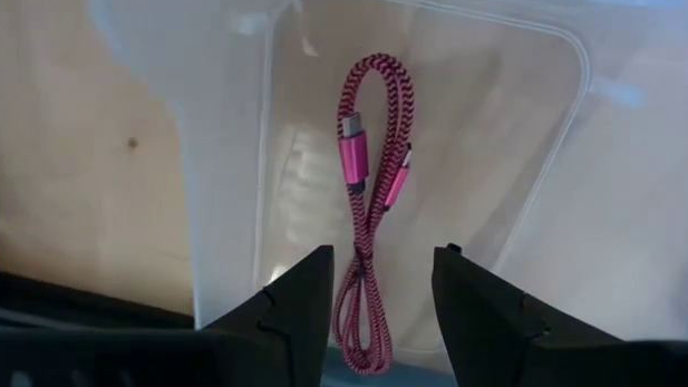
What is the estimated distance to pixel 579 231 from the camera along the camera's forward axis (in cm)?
16.5

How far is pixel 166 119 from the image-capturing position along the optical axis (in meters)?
0.147

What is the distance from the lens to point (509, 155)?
150mm

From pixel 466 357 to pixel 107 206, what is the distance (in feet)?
0.547

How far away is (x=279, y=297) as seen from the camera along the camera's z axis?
7.2 cm

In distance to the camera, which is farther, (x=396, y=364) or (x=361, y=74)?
(x=396, y=364)

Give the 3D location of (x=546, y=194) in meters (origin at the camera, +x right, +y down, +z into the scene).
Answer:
(0.089, 0.001, 0.157)

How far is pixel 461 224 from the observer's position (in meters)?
0.167

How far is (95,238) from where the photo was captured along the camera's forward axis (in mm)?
177

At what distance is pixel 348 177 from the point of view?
132 millimetres

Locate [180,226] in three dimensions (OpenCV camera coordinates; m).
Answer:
(-0.078, 0.016, 0.172)

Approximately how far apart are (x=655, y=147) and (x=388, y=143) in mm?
111

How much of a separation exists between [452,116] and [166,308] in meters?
0.179

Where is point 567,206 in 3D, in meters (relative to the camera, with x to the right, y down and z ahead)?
(0.100, 0.006, 0.159)

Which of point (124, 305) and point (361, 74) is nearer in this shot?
point (361, 74)

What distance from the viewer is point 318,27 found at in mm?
129

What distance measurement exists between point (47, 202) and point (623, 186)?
260 mm

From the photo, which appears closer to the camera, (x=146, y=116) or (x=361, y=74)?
(x=361, y=74)

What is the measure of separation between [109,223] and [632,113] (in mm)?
232

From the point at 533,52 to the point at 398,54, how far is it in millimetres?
49

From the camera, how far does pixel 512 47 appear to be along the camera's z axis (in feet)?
0.426

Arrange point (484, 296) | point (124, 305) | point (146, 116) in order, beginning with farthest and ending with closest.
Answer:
point (124, 305) > point (146, 116) > point (484, 296)

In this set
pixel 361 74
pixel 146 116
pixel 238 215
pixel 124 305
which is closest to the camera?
pixel 361 74
